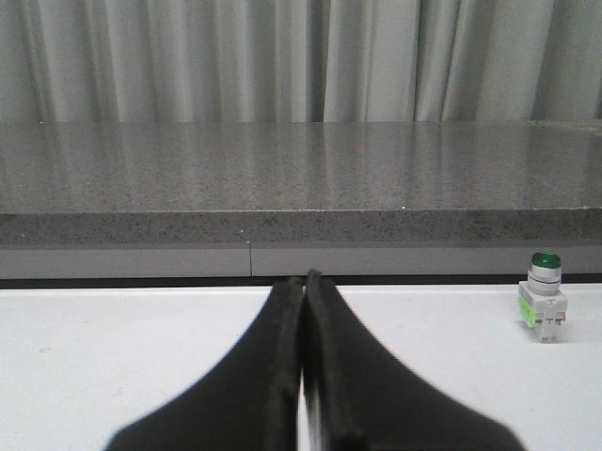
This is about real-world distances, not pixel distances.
**Question:** distance the spot at x=332, y=93 and the spot at x=241, y=234
**Answer:** 61.9 centimeters.

**Question:** distance the spot at x=451, y=96 and the spot at x=535, y=366
**Answer:** 77.3 centimeters.

**Question:** distance the spot at x=438, y=86 and the spot at x=176, y=44
**Answer:** 59.5 centimeters.

**Question:** Say which is more distant from the camera: the spot at x=85, y=305 or the spot at x=332, y=93.
**Answer:** The spot at x=332, y=93.

**Question:** Say which is nearer to the lens: the spot at x=176, y=44 or the spot at x=535, y=366.
**Answer:** The spot at x=535, y=366.

